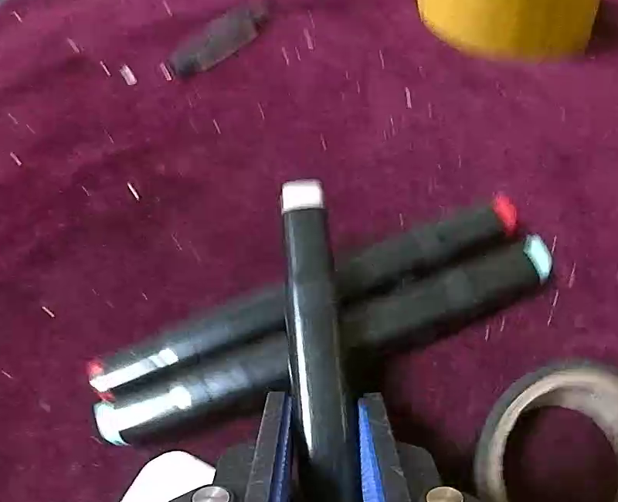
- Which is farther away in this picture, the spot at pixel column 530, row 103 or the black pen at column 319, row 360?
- The spot at pixel column 530, row 103
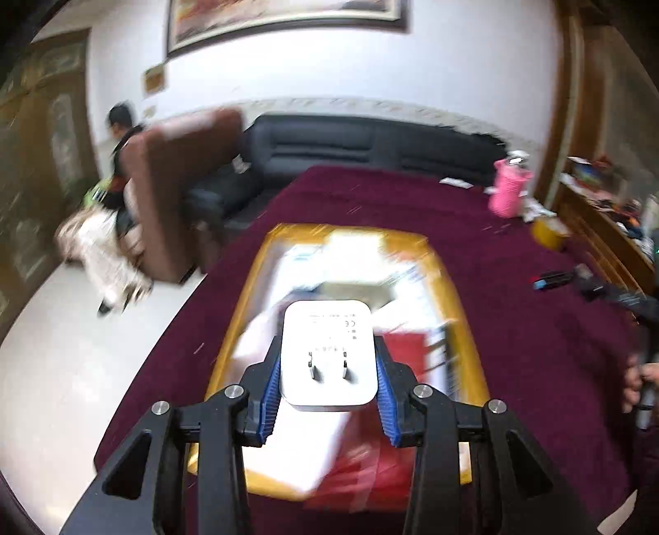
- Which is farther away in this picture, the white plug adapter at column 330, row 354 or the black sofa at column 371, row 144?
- The black sofa
